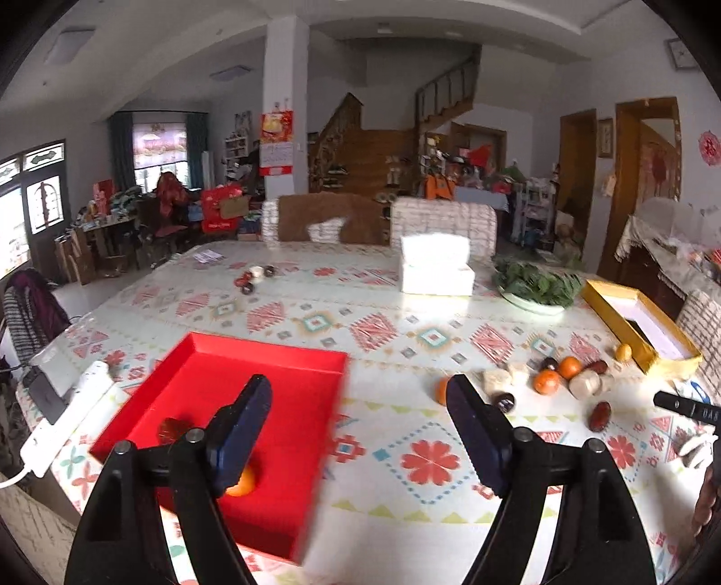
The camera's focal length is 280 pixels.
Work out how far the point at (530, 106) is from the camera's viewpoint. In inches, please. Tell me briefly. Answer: Looks like 125.2 in.
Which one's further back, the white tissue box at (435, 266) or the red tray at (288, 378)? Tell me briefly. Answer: Farther: the white tissue box
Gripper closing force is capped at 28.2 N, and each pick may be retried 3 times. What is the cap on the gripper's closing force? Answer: 28.2 N
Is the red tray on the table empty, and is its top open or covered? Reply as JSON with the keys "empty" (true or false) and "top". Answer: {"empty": false, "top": "open"}
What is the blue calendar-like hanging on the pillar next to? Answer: The hanging on the pillar is red, not blue; it's near the staircase.
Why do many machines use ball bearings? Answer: They reduce friction between moving parts so that shafts and wheels turn smoothly.
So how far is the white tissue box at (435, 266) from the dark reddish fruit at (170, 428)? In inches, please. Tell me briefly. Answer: Straight line: 19.2 in.
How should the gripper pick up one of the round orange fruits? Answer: Grip gently around its middle, without squeezing hard.
